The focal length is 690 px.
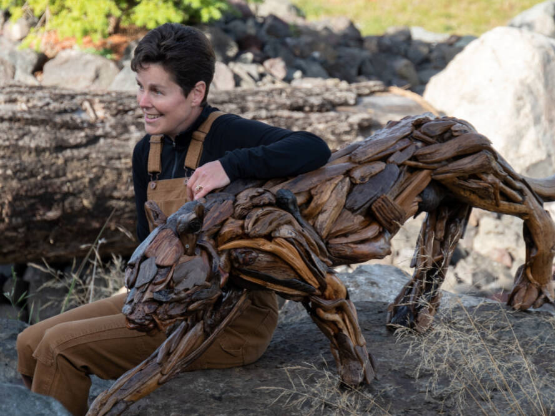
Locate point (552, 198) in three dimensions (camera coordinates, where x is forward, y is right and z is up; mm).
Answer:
(3927, 1573, 54)

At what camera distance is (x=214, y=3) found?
9.04m

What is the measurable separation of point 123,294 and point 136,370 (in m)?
0.72

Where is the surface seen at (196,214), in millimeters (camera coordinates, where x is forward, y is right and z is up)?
(2526, -294, -25)

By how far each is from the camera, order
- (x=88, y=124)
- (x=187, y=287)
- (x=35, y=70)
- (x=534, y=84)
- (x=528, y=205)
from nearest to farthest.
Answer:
(x=187, y=287)
(x=528, y=205)
(x=88, y=124)
(x=534, y=84)
(x=35, y=70)

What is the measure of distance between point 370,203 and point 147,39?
4.06 ft

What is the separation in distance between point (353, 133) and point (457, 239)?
2.74 meters

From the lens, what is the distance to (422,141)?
338cm

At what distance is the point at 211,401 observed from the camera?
309 cm

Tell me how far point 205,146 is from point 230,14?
802 cm

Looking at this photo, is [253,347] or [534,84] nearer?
[253,347]

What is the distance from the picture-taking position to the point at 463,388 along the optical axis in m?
3.17

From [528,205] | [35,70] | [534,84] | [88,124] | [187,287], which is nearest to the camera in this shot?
[187,287]

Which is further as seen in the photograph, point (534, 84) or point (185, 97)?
point (534, 84)

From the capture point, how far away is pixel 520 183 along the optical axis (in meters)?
3.65

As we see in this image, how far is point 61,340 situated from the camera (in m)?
3.03

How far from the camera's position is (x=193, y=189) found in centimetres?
289

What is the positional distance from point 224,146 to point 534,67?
528 cm

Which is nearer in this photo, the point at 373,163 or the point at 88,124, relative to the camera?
the point at 373,163

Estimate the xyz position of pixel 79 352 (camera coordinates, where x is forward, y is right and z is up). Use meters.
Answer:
(3.06, -0.87, -0.64)

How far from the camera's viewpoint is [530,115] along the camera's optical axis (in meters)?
7.24

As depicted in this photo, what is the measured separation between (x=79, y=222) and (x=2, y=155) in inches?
30.5

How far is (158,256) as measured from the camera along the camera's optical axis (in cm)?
257
